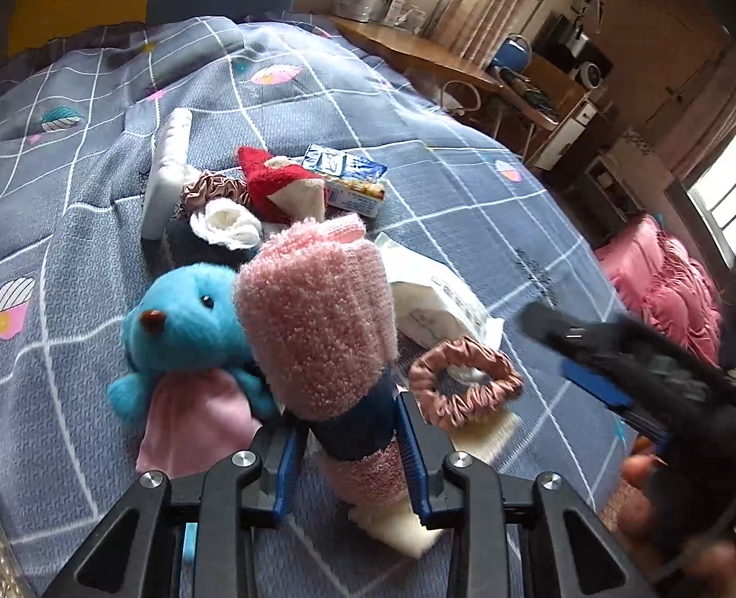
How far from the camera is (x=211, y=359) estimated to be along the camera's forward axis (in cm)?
11.8

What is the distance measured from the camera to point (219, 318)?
122 millimetres

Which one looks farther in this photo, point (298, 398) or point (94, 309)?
point (94, 309)

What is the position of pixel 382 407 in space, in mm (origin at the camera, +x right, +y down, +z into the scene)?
(5, 37, 102)

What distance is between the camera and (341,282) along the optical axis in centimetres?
8.1

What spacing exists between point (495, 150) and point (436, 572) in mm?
578

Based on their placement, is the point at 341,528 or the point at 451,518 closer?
the point at 451,518

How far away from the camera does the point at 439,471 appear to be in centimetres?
7.0

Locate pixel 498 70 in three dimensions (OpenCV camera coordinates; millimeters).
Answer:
(693, -1198, 1204)

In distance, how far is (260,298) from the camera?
78mm

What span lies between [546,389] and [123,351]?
324 millimetres

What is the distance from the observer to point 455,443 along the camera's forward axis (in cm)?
16.2

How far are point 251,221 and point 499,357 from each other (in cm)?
16.4

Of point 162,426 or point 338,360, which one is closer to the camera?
point 338,360

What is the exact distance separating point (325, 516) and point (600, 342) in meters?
0.162

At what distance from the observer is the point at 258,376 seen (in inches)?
5.48

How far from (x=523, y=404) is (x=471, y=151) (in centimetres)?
37.1

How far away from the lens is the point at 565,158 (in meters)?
1.874

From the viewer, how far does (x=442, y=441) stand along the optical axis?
83 mm

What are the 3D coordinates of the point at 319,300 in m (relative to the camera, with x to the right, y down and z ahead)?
(-0.013, 0.000, 0.080)

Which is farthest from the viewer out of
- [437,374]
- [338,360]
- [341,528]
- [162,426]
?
[437,374]

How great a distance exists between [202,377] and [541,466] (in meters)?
0.247

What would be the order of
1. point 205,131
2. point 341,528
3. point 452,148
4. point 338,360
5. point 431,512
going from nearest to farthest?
point 431,512 → point 338,360 → point 341,528 → point 205,131 → point 452,148
